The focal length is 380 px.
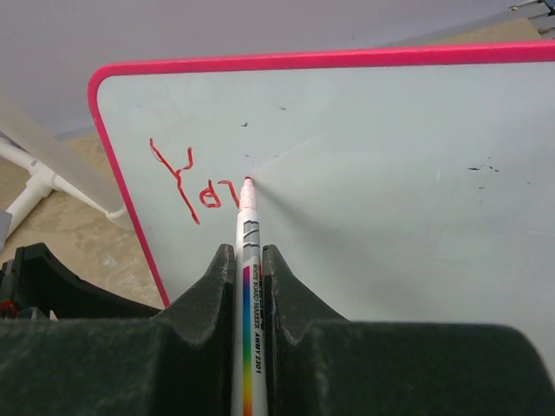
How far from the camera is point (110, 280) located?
0.444m

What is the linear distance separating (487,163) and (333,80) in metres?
0.069

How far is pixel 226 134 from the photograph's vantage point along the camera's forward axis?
0.188m

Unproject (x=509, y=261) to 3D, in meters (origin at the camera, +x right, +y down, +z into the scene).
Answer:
(0.101, 0.023, 0.170)

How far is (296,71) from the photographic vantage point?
15.9 cm

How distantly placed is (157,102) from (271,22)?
391 millimetres

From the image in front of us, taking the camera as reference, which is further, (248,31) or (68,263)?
(248,31)

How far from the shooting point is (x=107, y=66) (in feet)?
0.630

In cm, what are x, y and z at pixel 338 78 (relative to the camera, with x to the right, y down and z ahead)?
(2.4, -5.2, 15.4)

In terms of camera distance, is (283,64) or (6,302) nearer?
(283,64)

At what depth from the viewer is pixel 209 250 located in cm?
24.2

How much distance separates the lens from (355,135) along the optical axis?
0.165 metres

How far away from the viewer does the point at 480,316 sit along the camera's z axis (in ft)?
0.626

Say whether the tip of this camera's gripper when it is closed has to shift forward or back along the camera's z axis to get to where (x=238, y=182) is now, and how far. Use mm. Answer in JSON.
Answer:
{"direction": "forward", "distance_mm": 55}

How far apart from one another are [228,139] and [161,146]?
0.044 meters

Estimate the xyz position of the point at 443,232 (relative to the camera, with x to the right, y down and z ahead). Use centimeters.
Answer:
(7.5, 1.1, 17.4)

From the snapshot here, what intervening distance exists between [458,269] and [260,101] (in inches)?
4.77

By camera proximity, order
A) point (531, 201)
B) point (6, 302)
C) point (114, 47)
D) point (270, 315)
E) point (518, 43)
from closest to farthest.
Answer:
point (270, 315)
point (518, 43)
point (531, 201)
point (6, 302)
point (114, 47)

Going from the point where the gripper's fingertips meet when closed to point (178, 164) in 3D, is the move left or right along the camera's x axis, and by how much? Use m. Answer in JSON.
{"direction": "left", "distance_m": 0.045}

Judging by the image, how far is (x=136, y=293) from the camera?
16.79 inches

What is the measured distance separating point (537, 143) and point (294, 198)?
10.2cm

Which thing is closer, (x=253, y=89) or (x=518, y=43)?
(x=518, y=43)

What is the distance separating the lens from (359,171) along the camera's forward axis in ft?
0.568

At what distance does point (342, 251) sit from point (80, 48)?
0.519 metres

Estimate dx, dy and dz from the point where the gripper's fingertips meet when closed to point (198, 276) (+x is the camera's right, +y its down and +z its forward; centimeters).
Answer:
(-4.5, 2.0, 11.4)

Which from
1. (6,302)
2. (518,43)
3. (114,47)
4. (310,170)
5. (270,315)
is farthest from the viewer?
(114,47)

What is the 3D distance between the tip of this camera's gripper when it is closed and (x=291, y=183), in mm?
61
